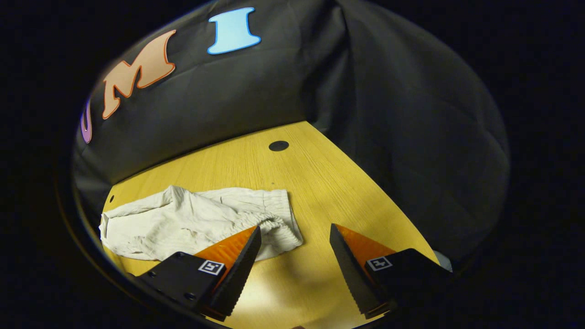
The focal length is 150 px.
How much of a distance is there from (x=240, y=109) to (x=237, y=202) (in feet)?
1.068

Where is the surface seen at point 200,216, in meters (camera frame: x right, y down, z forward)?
(-0.154, 0.090, 0.196)

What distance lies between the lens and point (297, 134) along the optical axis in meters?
0.444

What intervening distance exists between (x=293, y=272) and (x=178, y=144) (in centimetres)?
51.5

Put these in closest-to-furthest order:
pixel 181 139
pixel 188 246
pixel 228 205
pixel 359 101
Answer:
1. pixel 188 246
2. pixel 228 205
3. pixel 181 139
4. pixel 359 101

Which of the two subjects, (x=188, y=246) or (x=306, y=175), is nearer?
(x=188, y=246)

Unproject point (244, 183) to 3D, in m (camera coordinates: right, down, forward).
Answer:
(-0.099, 0.033, 0.287)

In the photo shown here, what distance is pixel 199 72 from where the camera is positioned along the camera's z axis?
0.264m

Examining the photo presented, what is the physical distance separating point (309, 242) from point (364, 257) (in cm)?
11.2

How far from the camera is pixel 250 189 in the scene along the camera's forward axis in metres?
0.249

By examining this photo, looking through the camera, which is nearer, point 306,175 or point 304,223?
point 304,223

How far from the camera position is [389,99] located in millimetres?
389

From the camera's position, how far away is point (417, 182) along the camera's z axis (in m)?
0.392

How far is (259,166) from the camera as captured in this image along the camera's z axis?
0.327 m

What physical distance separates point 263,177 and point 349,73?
55.6cm

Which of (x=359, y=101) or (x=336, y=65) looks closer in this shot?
(x=336, y=65)

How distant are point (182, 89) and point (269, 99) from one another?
0.940ft

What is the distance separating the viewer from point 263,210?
214 mm

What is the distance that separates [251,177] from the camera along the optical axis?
11.78 inches

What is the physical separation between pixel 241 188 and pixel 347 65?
0.619m

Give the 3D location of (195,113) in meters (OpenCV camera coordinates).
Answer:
(-0.295, -0.189, 0.345)

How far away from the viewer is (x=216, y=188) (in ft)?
0.924

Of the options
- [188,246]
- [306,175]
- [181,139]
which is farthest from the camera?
[181,139]
